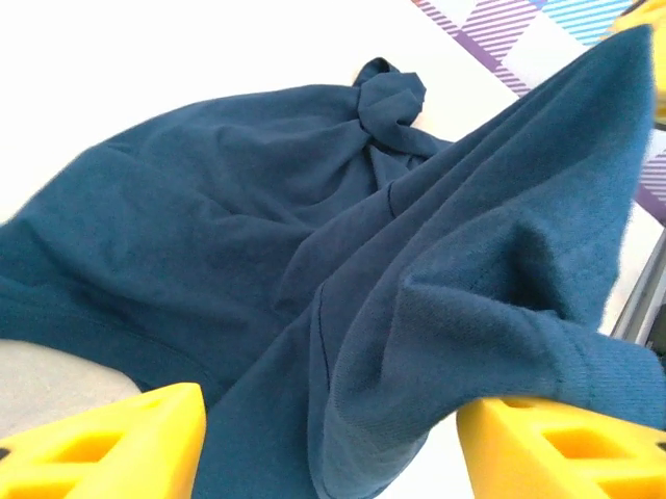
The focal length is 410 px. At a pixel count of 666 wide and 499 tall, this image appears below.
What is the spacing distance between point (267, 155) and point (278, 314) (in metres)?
0.144

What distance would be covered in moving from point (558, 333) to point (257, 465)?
0.648 feet

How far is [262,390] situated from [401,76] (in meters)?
0.364

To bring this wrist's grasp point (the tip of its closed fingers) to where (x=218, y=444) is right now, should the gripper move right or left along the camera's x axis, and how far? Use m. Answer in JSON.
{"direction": "left", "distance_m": 0.061}

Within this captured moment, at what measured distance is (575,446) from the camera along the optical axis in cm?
7.3

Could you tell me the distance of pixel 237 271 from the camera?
0.939ft

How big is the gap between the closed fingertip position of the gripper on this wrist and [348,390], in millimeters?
18

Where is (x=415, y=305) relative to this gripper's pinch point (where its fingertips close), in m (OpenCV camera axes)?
(0.019, -0.023, 0.000)

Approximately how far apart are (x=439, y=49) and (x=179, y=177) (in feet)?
1.483

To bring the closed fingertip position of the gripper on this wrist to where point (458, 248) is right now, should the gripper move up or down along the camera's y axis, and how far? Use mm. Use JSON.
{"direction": "up", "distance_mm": 36}

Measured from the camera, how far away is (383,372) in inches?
3.98

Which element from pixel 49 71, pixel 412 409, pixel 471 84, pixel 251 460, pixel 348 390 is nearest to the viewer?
pixel 412 409

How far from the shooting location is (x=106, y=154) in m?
0.293

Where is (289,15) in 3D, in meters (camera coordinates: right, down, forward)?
(-0.046, -0.294, 0.506)

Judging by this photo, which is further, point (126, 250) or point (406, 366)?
point (126, 250)

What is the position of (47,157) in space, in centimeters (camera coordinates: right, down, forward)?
(-21.4, -7.1, 30.9)

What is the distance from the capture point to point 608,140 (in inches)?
3.52

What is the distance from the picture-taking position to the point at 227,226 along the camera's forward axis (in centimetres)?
29.6

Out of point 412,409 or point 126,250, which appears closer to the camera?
point 412,409

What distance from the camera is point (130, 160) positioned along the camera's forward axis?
0.294 meters

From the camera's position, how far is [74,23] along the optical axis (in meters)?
0.385

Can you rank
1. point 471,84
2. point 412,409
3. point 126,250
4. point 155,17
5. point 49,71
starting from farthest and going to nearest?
point 471,84
point 155,17
point 49,71
point 126,250
point 412,409

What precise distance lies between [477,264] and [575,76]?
5.1 cm

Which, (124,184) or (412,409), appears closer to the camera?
(412,409)

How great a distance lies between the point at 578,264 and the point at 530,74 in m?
0.665

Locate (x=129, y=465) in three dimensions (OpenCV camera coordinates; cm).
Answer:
(-3.0, 3.3, 6.2)

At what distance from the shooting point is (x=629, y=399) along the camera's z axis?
7.2 cm
